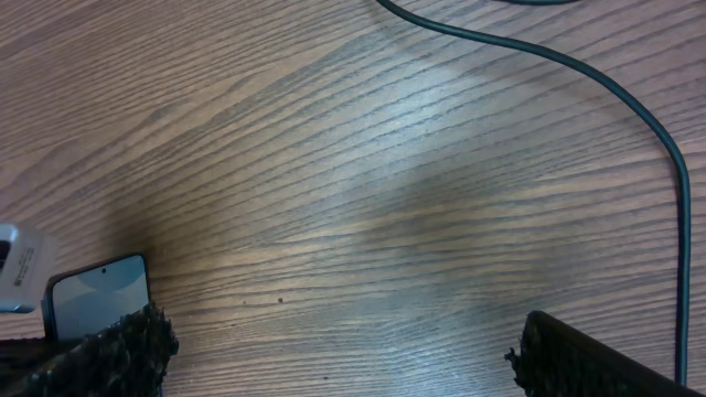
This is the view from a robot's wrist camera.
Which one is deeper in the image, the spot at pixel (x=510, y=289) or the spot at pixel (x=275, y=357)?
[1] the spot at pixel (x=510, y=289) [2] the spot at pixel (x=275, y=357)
[2]
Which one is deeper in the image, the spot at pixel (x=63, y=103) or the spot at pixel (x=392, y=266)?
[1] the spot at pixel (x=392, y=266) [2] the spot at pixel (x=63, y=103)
[2]
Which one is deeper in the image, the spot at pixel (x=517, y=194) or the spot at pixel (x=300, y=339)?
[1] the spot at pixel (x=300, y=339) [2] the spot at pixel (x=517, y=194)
[1]
